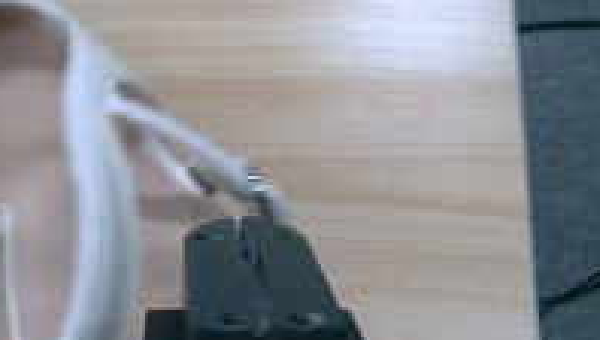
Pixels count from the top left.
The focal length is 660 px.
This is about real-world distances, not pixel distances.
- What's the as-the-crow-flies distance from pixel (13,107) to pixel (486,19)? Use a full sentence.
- The straight-line distance between pixel (13,107) and pixel (486,19) is 15.8 cm.
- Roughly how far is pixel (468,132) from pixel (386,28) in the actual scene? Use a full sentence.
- A string stretched from pixel (468,132) to pixel (386,28) would measure 5.0 cm.
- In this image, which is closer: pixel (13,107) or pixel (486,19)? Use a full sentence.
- Comparing how far pixel (13,107) and pixel (486,19) are from the camera, the nearer is pixel (13,107).
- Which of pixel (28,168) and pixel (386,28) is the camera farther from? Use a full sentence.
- Of pixel (28,168) and pixel (386,28), the one sitting further away is pixel (386,28).
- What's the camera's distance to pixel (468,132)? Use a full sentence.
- The range from the camera to pixel (468,132) is 21.1 cm.
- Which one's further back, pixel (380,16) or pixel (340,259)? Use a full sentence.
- Between pixel (380,16) and pixel (340,259), the greater distance from the camera belongs to pixel (380,16).
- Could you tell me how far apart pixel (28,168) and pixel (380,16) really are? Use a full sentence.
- The distance from pixel (28,168) to pixel (380,16) is 13.0 cm.
